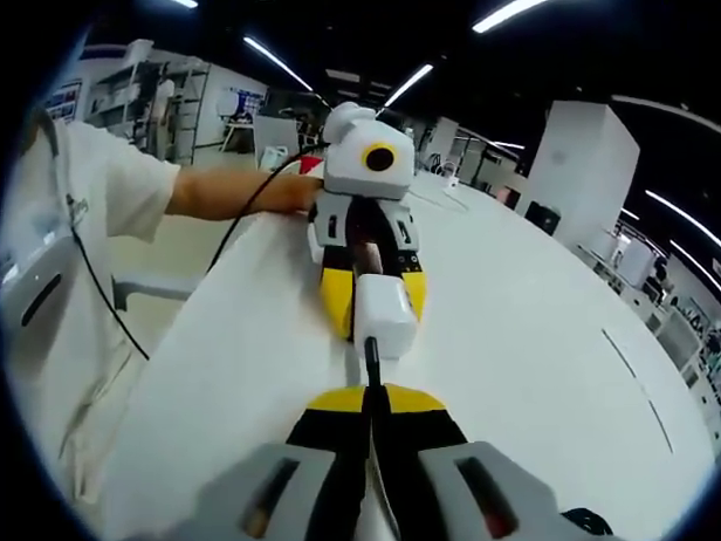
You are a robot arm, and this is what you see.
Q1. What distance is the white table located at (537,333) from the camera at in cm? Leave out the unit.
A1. 22.8

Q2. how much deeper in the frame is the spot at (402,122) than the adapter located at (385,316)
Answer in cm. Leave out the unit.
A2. 500.2

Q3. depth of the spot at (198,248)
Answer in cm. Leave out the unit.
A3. 176.3

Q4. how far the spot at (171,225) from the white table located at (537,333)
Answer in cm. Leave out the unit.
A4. 280.9

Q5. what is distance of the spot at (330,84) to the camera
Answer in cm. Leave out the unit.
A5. 473.7

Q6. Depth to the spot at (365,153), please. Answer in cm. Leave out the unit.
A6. 20.0

